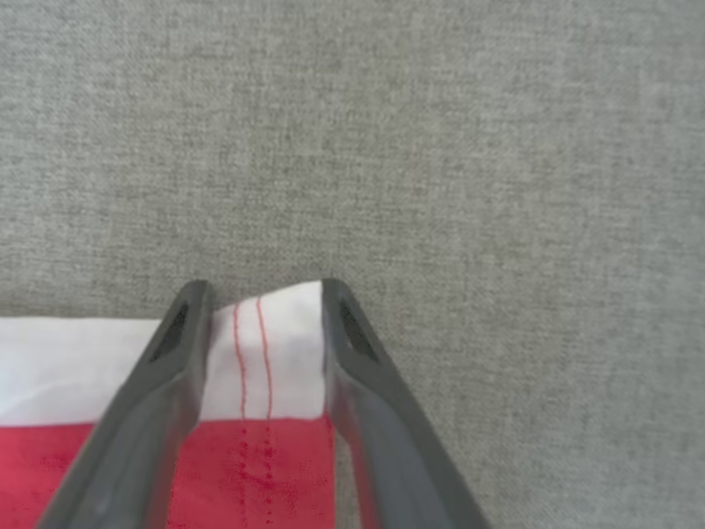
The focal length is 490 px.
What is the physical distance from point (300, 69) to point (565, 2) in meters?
0.054

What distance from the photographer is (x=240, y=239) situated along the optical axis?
0.099m

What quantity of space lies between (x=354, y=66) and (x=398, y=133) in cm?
1.6

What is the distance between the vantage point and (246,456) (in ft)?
0.348

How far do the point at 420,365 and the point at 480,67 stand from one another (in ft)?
0.203

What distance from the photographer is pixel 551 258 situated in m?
0.104

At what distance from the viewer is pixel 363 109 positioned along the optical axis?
0.098 metres

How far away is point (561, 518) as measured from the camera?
111 millimetres

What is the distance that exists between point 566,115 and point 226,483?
106 mm

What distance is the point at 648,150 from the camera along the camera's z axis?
0.103 meters

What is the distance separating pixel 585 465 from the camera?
109mm

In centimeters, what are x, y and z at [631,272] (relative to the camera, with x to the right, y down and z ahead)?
(5.5, 0.2, 10.5)

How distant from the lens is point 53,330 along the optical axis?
97 millimetres

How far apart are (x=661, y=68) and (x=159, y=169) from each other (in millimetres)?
103

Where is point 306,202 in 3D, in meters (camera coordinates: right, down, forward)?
(-0.010, -0.013, 0.099)

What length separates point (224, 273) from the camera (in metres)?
0.100

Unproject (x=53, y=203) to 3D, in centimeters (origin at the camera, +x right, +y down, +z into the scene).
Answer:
(-6.5, -1.3, 9.6)
